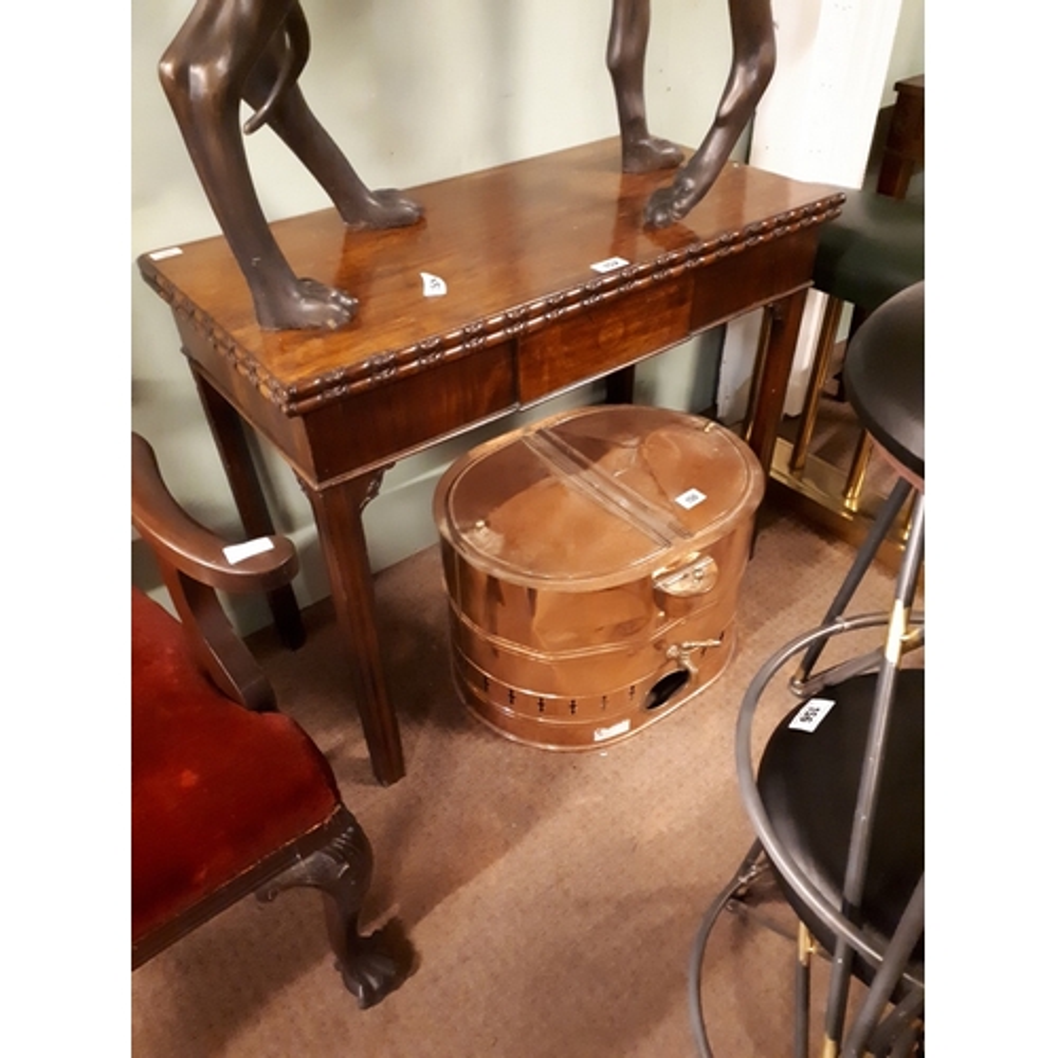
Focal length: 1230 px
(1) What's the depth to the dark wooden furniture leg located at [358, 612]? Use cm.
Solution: around 189 centimetres
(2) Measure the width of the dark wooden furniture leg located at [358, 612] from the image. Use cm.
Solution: around 6 centimetres
